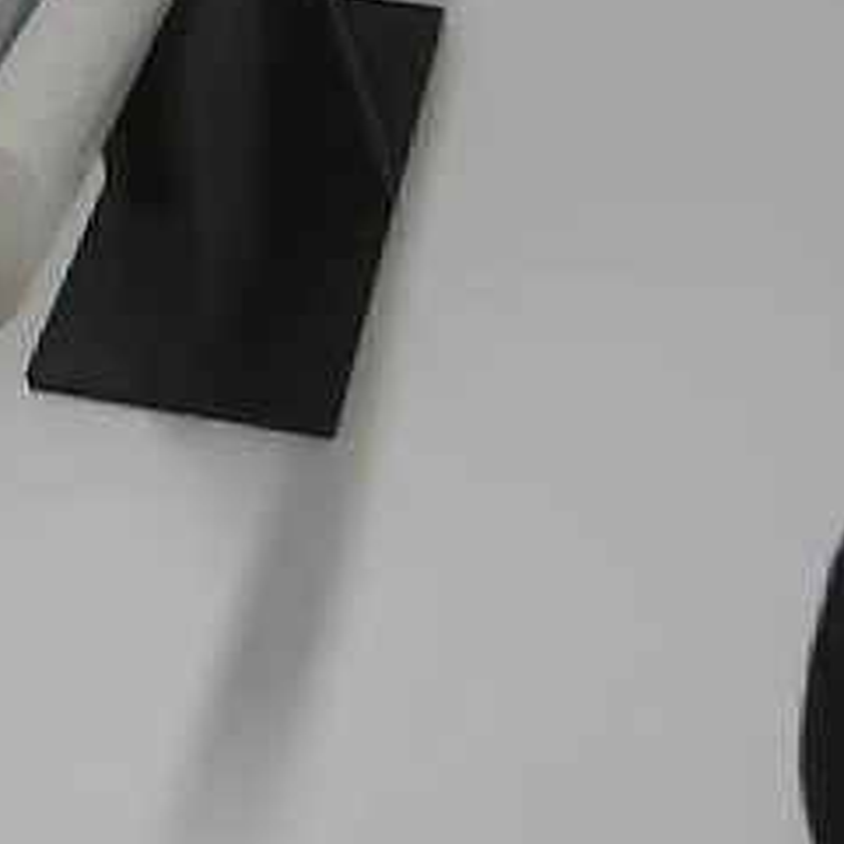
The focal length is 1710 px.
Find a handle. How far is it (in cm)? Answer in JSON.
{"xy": [68, 57], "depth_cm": 28.6}
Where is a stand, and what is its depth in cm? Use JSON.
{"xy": [253, 201], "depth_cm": 41.8}
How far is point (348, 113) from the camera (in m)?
0.440
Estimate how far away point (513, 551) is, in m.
0.398
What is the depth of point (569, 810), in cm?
36.0
